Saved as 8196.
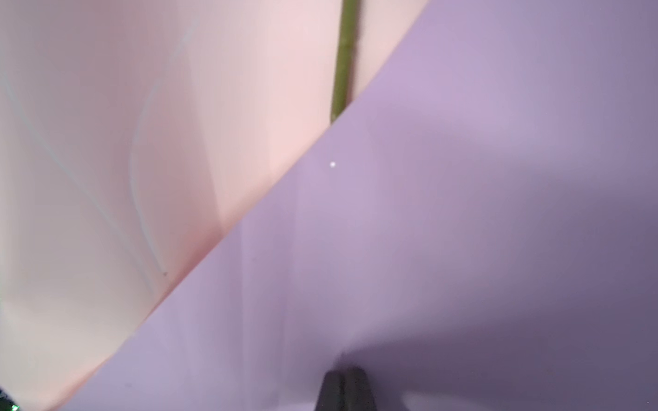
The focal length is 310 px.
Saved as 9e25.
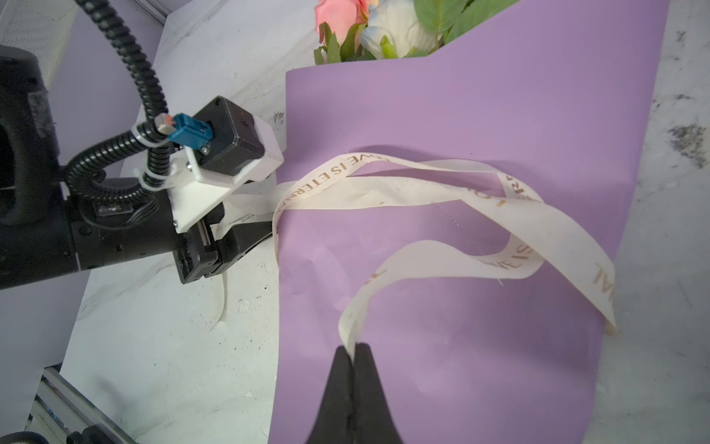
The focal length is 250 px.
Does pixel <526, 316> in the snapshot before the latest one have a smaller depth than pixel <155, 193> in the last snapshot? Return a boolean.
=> True
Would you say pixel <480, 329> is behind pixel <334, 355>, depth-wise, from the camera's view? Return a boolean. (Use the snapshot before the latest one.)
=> False
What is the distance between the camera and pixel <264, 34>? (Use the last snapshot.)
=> 38.1 cm
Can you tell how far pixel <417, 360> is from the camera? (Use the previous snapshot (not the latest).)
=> 8.4 cm
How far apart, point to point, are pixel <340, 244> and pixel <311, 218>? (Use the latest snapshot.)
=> 3.7 cm
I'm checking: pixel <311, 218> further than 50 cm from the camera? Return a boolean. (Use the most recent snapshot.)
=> False
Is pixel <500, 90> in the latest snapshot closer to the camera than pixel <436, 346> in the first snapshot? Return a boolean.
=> False
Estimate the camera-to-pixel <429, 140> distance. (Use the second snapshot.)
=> 18.7 cm
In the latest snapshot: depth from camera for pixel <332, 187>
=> 21.2 cm
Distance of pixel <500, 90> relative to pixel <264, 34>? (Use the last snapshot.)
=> 36.4 cm
